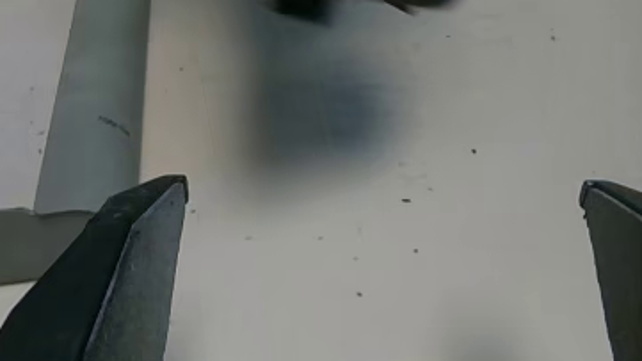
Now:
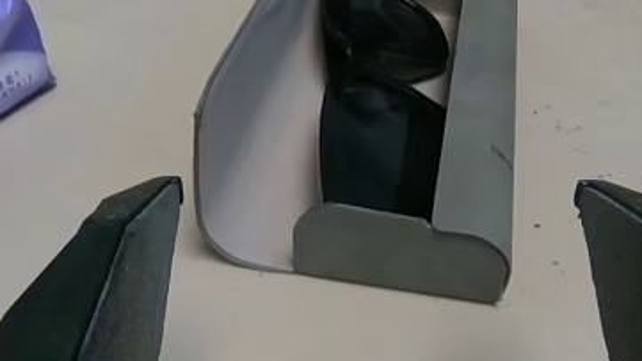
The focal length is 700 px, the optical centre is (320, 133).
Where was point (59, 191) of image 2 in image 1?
out of view
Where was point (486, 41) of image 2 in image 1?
[109, 10]
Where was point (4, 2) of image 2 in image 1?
out of view
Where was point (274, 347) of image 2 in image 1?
out of view
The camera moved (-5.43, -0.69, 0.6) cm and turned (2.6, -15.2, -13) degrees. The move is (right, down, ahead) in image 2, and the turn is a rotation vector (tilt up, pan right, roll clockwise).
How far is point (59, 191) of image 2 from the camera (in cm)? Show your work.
Same point in image 1: out of view, so can't triangulate
Depth by eye ≈ 22.5 cm
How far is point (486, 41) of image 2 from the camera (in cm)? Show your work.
Same point in image 1: (109, 10)
Lens distortion: small
With the camera's turn undone = (109, 10) rotated by (-2.6, 15.2, 13) degrees = (328, 25)
Shift in x = 328 - 486 = -158 px
Pixels from centre = 328 - 320 = 8 px
Depth = (focal length · move right - pixels from centre · move ahead) / shift = (700 · (-5.43) - 8 · 0.6) / (-158) = (-3801 - 4.8) / (-158) = -3805.8 / (-158) = 24.1 cm
